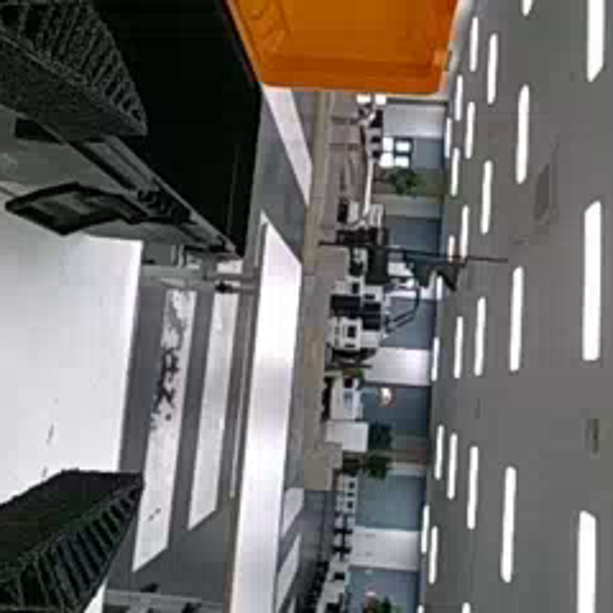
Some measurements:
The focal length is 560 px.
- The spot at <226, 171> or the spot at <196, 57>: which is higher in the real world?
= spot at <226, 171>
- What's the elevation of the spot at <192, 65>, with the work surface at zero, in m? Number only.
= 0.092
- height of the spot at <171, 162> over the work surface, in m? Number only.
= 0.065
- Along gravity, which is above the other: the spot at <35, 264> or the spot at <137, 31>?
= spot at <137, 31>
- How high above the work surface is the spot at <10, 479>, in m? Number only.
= 0.000
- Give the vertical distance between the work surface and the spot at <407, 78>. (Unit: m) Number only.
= 0.289
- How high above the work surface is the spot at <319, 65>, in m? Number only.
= 0.201
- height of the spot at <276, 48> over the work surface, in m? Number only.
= 0.159
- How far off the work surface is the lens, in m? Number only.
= 0.277
